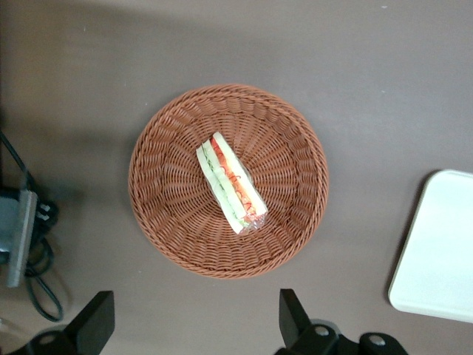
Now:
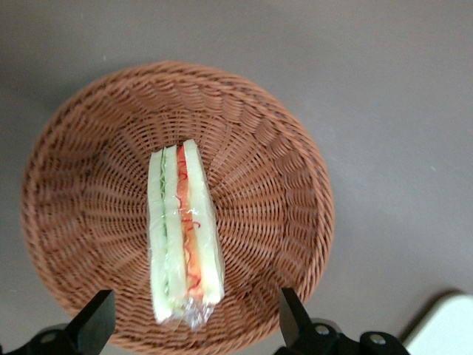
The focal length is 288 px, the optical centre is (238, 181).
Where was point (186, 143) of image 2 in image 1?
[214, 135]
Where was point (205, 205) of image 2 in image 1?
[239, 165]
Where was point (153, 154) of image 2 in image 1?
[197, 150]
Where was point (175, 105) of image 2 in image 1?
[199, 115]
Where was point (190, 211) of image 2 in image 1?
[232, 171]
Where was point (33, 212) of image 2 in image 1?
[141, 209]
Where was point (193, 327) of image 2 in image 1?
[256, 229]
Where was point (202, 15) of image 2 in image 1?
[195, 54]
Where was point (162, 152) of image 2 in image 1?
[202, 147]
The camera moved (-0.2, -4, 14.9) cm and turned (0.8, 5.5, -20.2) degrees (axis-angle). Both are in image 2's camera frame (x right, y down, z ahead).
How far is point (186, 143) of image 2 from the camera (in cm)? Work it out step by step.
Same point in image 1: (214, 135)
Lens distortion: small
Corrected for the turn = (214, 135) rotated by (-0.8, -5.5, 20.2) degrees = (203, 128)
Shift in x = 203 − 186 = 17 px
Pixels from centre = 203 − 238 = -35 px
Depth = (focal length × move right − pixels from centre × move ahead) ÷ shift = (288 × (-0.2) − (-35) × 14.9) ÷ 17 = (-57.6 − (-521.5)) ÷ 17 = 463.9 ÷ 17 = 27.3 cm
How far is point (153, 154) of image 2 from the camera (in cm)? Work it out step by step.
Same point in image 1: (197, 150)
Lens distortion: small
Corrected for the turn = (197, 150) rotated by (-0.8, -5.5, 20.2) degrees = (182, 136)
Shift in x = 182 − 153 = 29 px
Pixels from centre = 182 − 238 = -56 px
Depth = (focal length × move right − pixels from centre × move ahead) ÷ shift = (288 × (-0.2) − (-56) × 14.9) ÷ 29 = (-57.6 − (-834.4)) ÷ 29 = 776.8 ÷ 29 = 26.8 cm
